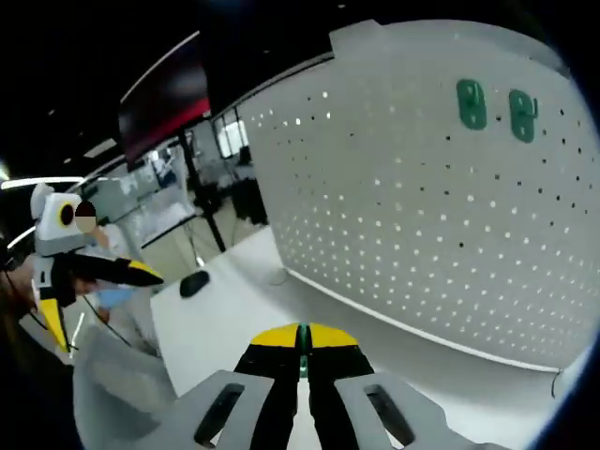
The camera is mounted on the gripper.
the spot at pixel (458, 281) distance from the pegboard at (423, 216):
9.3 cm.
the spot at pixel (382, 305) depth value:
28.7 cm.
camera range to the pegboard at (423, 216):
18.0 cm.
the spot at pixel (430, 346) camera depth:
22.5 cm.
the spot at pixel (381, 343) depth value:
26.0 cm.
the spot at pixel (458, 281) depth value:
17.4 cm.
